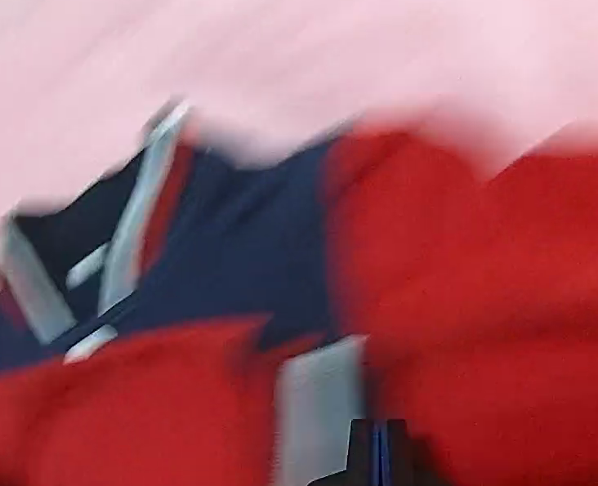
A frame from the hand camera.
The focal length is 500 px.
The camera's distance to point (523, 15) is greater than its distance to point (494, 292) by 3.9 cm.
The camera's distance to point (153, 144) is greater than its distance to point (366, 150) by 5.2 cm.
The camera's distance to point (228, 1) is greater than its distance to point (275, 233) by 7.6 cm.
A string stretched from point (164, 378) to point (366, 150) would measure 11.5 cm.
